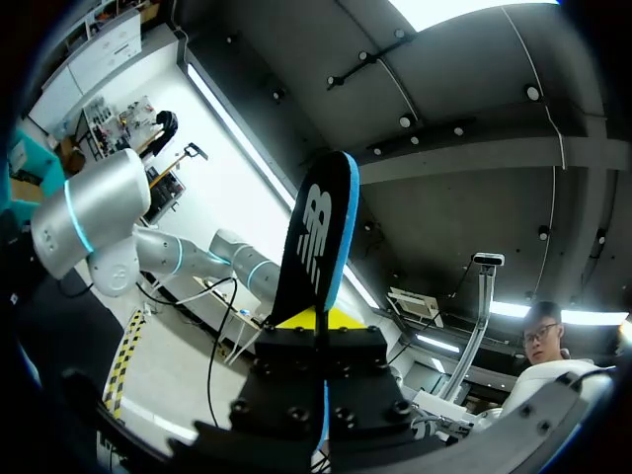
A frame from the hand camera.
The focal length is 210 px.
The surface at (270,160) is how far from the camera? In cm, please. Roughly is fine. Approximately 283 centimeters.
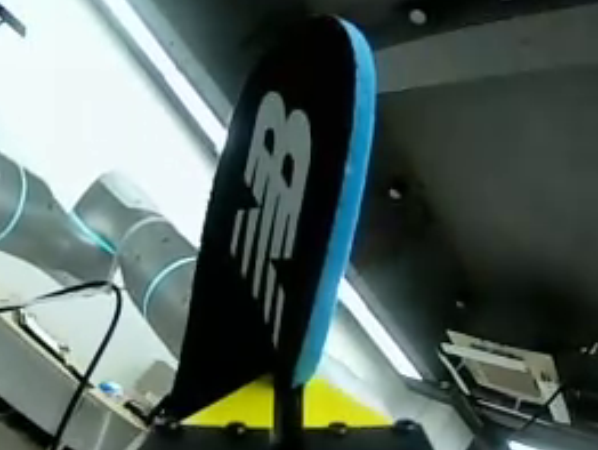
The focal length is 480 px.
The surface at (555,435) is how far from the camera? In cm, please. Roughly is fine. Approximately 383 centimeters.
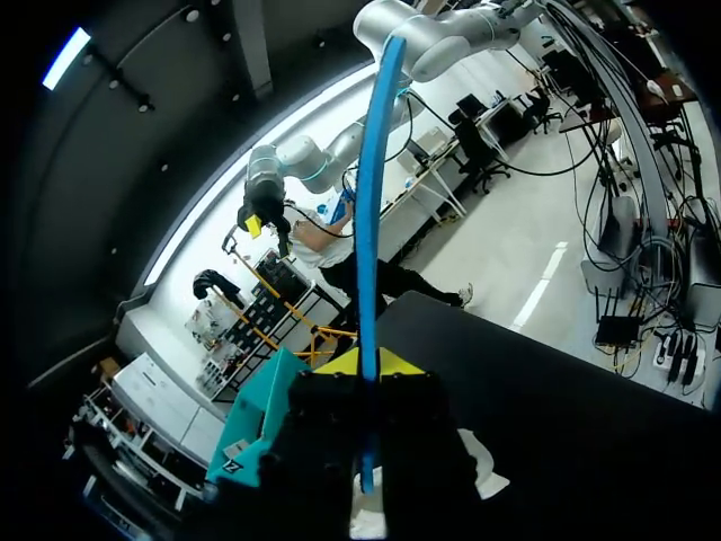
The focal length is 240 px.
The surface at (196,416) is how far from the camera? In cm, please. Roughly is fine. Approximately 200 centimeters.
